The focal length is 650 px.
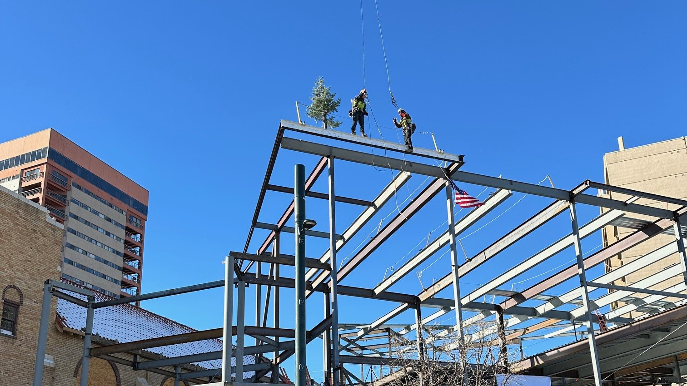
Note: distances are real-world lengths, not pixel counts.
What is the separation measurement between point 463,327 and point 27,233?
17.2 metres

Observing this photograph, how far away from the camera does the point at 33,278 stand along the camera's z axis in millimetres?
25281

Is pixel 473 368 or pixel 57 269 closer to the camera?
pixel 473 368

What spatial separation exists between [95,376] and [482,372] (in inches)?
751

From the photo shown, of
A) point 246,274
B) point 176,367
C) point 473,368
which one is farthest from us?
point 176,367

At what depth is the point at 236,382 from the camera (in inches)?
523

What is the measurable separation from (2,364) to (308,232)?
39.3 ft

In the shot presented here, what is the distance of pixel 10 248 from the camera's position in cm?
2430

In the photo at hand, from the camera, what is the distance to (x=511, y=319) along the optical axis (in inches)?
1079

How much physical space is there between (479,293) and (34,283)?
681 inches

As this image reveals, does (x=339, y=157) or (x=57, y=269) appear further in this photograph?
(x=57, y=269)

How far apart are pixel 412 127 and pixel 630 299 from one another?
44.2 feet

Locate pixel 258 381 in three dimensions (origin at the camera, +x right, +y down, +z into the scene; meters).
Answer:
(-3.44, 7.63, 26.16)

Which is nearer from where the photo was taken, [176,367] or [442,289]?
[442,289]

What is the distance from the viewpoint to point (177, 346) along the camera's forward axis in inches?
1394

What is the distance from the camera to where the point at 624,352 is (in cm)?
2347

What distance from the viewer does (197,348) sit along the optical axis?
122 feet

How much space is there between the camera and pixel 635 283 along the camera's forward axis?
24.8 meters

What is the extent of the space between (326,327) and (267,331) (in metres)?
1.76

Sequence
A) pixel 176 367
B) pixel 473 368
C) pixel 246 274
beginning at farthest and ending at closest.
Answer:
pixel 176 367 → pixel 246 274 → pixel 473 368

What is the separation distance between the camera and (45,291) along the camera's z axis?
1844cm

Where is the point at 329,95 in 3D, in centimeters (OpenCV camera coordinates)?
(-41, -286, 1894)

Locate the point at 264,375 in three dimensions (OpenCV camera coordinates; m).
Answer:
(-3.20, 7.37, 26.16)
